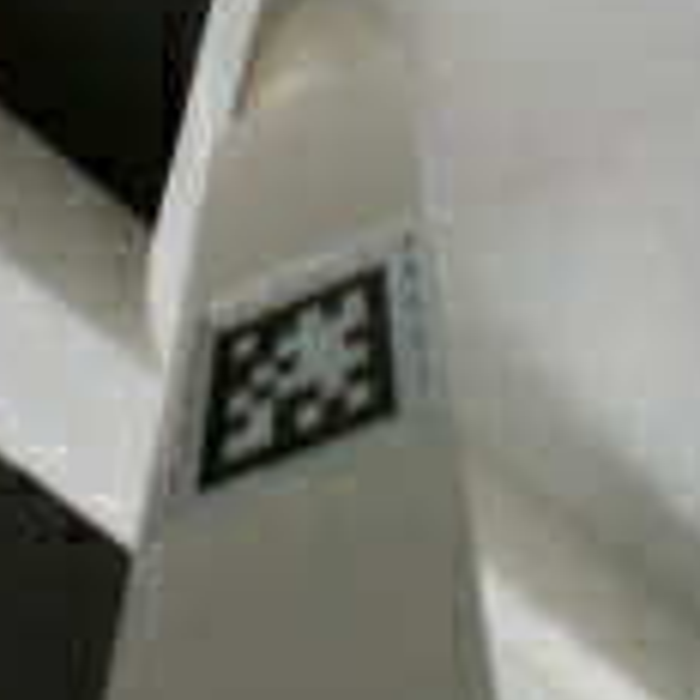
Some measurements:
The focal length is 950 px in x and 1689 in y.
How much more depth does the point at (15, 540) have than the black-and-white tag at pixel (310, 371)?
10.0 cm.
What depth does the camera see the point at (3, 521) at?
19.7 cm.
Need depth of the point at (232, 141) from the camera.
13.9 cm.
For the point at (256, 455) and the point at (509, 322), whose distance to the camera is larger?
The point at (509, 322).
The point at (15, 540) and the black-and-white tag at pixel (310, 371): distance?
12.3 cm.
